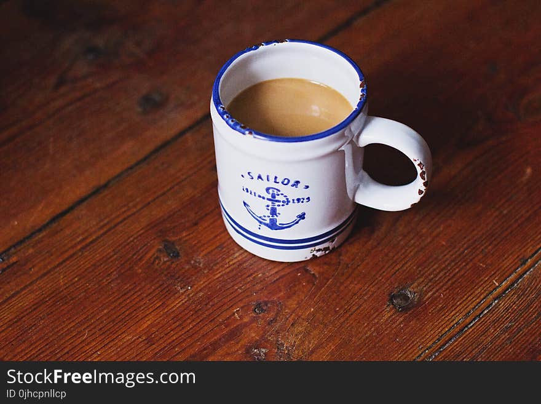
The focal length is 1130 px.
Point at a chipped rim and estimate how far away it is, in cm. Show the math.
Pixel: (281, 139)
Opposite edges: (213, 99), (366, 95)
Apparent size = sqrt((366 - 213)^2 + (99 - 95)^2) = 153 px
Physical size ≈ 8.3 cm
Distance from the camera = focal length * physical size / apparent size = 1130 * 8.3 / 153 = 61.3 cm
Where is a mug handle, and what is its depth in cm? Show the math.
Pixel: (404, 146)
Opposite edges: (394, 121), (394, 209)
Apparent size = 209 - 121 = 88 px
Physical size ≈ 4.9 cm
Distance from the camera = focal length * physical size / apparent size = 1130 * 4.9 / 88 = 62.9 cm
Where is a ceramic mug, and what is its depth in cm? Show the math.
Pixel: (304, 166)
Opposite edges: (273, 41), (326, 251)
Apparent size = sqrt((326 - 273)^2 + (251 - 41)^2) = 217 px
Physical size ≈ 12.4 cm
Distance from the camera = focal length * physical size / apparent size = 1130 * 12.4 / 217 = 64.6 cm
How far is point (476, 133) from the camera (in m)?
0.745
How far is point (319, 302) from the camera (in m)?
0.671
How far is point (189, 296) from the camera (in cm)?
67.5
